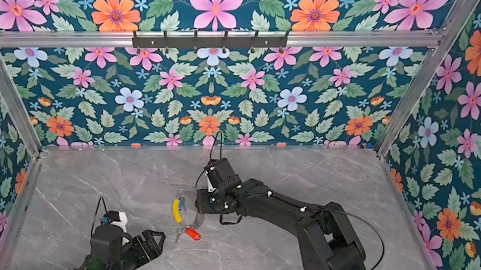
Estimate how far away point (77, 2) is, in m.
0.886
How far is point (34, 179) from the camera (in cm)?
117.6
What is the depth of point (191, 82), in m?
1.078
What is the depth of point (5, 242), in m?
1.062
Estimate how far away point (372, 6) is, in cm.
89.9
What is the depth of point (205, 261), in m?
0.979
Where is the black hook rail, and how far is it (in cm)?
(226, 42), 93.4 cm
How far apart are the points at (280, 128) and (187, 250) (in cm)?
53.0
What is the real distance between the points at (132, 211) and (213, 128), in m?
0.391
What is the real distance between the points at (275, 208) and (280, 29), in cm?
51.9
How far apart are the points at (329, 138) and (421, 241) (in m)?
0.423
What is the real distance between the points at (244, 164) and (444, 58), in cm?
61.9
